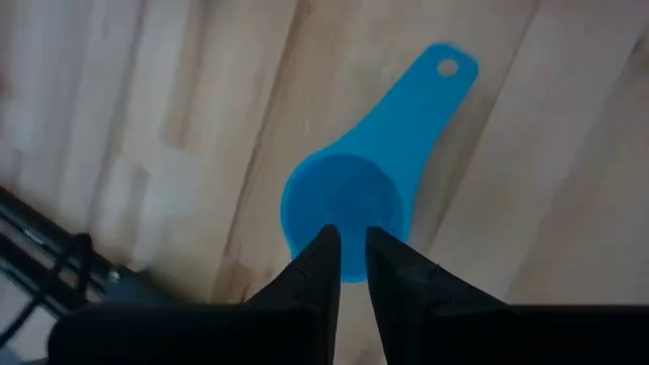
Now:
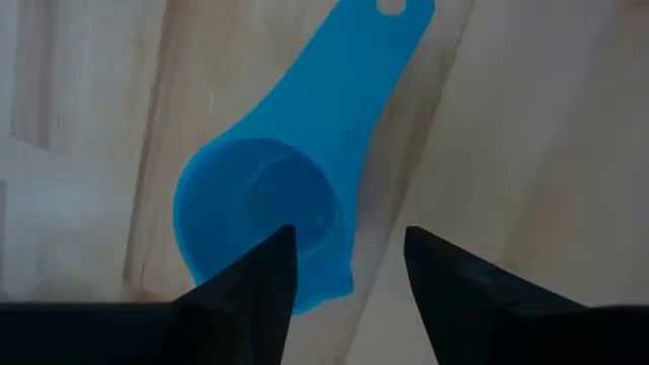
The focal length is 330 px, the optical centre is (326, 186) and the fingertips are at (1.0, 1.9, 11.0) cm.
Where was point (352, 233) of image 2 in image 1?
[408, 227]
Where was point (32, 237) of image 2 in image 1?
[162, 216]
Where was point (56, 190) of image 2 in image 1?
[184, 182]
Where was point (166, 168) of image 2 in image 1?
[268, 172]
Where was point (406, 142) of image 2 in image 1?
[454, 162]
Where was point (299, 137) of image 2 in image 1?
[379, 155]
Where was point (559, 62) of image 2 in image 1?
[577, 111]
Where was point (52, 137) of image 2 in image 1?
[187, 142]
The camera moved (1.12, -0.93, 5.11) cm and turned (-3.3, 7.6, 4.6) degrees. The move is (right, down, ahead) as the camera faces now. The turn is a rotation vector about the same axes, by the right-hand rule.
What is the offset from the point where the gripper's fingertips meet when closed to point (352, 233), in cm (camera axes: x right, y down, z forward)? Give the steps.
In image 1: (408, 227)
Lens distortion: small
Without the rotation = (408, 227) rotated by (3.3, -7.6, -4.6) degrees = (365, 202)
Disparity in y = 202 - 233 = -31 px
Pixels from centre = 202 - 186 = 16 px
Depth = (focal length × move down - pixels from centre × move ahead) / disparity = (330 × (-0.93) - 16 × 5.11) / (-31) = (-306.9 - 81.76) / (-31) = -388.66 / (-31) = 12.5 cm
Right of the camera = (x - centre x) × depth / focal length = (352 - 326) × 12.5 / 330 = 1.0 cm
Down from the camera = (y - centre y) × depth / focal length = (233 - 186) × 12.5 / 330 = 1.8 cm
Offset = (right, down, depth) - fingertips = (1.0, 1.8, 12.5) - (1.0, 1.9, 11.0) = (0.0, -0.1, 1.5) cm
Is that point where the fingertips would close? maybe
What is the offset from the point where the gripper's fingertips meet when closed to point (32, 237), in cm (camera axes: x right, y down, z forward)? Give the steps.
In image 1: (162, 216)
Lens distortion: small
Without the rotation = (162, 216) rotated by (3.3, -7.6, -4.6) degrees = (107, 214)
Disparity in x = 107 - 32 = 75 px
Pixels from centre = 107 - 326 = -219 px
Depth = (focal length × move right - pixels from centre × move ahead) / disparity = (330 × 1.12 - (-219) × 5.11) / 75 = (369.6 - (-1119.09)) / 75 = 1488.69 / 75 = 19.8 cm
Right of the camera ≈ -17.9 cm
Down from the camera ≈ 3.2 cm
Offset = (right, down, depth) - fingertips = (-17.9, 3.2, 19.8) - (1.0, 1.9, 11.0) = (-18.9, 1.3, 8.8) cm
Is that point where the fingertips would close? no
